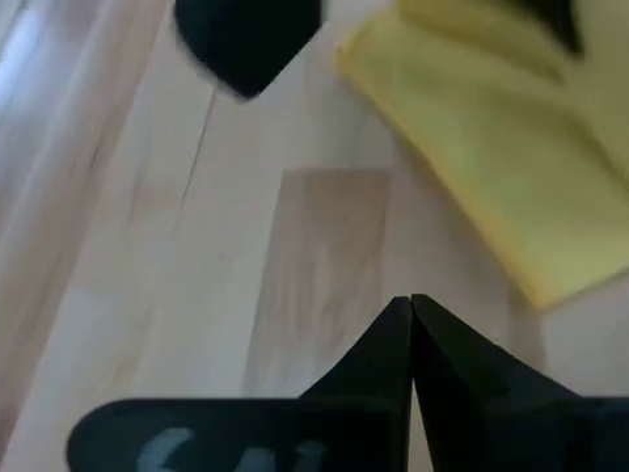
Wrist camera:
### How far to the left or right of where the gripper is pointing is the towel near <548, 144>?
54 mm to the right

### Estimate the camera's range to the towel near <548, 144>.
150 mm

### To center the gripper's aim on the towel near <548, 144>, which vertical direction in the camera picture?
up

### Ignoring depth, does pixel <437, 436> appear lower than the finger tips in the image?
yes

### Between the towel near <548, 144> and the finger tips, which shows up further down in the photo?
the finger tips

